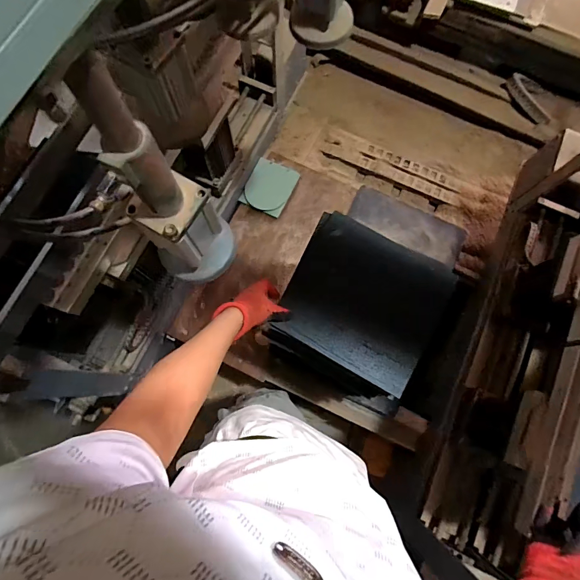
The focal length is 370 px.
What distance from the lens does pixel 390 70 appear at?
168.6 cm

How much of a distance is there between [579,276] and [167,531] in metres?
0.868

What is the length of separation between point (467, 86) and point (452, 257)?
0.951 m

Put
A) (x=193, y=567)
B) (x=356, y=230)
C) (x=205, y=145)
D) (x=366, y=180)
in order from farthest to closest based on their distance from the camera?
(x=366, y=180) > (x=205, y=145) > (x=356, y=230) > (x=193, y=567)

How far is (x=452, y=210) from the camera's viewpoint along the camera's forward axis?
1.476m

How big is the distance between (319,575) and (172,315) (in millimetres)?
953

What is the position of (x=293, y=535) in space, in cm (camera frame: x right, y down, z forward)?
(0.2, 14.5, 21.9)

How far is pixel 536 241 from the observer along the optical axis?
1023 millimetres

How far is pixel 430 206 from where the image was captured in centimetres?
149.9

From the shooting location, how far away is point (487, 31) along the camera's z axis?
5.039 feet

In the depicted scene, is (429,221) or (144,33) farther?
(429,221)

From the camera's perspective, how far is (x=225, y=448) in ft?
1.492

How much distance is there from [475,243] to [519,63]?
2.808 feet

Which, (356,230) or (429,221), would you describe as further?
(429,221)

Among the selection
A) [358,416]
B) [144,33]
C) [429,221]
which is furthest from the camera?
[429,221]

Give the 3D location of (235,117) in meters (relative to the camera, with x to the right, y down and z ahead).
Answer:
(-0.165, -0.520, 1.114)

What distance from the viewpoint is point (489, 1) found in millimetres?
1449

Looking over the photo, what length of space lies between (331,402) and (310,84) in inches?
57.65

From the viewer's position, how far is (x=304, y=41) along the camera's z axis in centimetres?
57.8

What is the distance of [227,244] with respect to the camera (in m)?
0.474

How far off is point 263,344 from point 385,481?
52.2 cm

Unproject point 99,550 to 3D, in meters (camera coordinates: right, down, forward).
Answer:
(-0.072, 0.099, 0.140)

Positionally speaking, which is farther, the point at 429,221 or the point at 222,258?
the point at 429,221
